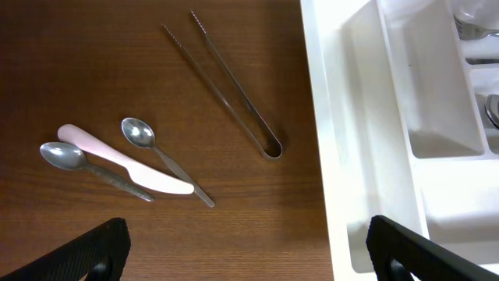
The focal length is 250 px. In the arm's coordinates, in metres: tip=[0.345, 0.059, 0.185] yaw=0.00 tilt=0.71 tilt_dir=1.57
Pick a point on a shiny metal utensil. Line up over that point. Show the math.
Shiny metal utensil: at (273, 152)
Where the gripper would land: (247, 214)
Offset right in the picture: about 0.029 m
Offset up in the picture: about 0.071 m
Picture right, in the arm's axes = (cos(yaw), sin(yaw)) = (cos(0.00), sin(0.00)) = (1.000, 0.000)
Picture up, in the arm's axes = (-sin(yaw), cos(yaw)) = (0.000, 1.000)
Move = offset right * picture right + offset up * picture up = 0.029 * (1.000, 0.000) + 0.071 * (0.000, 1.000) = (0.029, 0.071) m
Target = tip + move = (0.345, 0.059) + (0.029, 0.071) = (0.374, 0.130) m
Distance to move = sqrt(0.029^2 + 0.071^2) = 0.077 m
Already lined up (within 0.02 m)? 0.077 >= 0.02, so no
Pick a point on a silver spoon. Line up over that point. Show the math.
Silver spoon: at (137, 131)
Where the gripper would land: (247, 214)
Offset right in the picture: about -0.124 m
Offset up in the picture: about 0.088 m
Picture right, in the arm's axes = (cos(yaw), sin(yaw)) = (cos(0.00), sin(0.00)) = (1.000, 0.000)
Picture up, in the arm's axes = (-sin(yaw), cos(yaw)) = (0.000, 1.000)
Move = offset right * picture right + offset up * picture up = -0.124 * (1.000, 0.000) + 0.088 * (0.000, 1.000) = (-0.124, 0.088) m
Target = tip + move = (0.345, 0.059) + (-0.124, 0.088) = (0.221, 0.147) m
Distance to move = sqrt((-0.124)^2 + 0.088^2) = 0.152 m
Already lined up (within 0.02 m)? 0.152 >= 0.02, so no
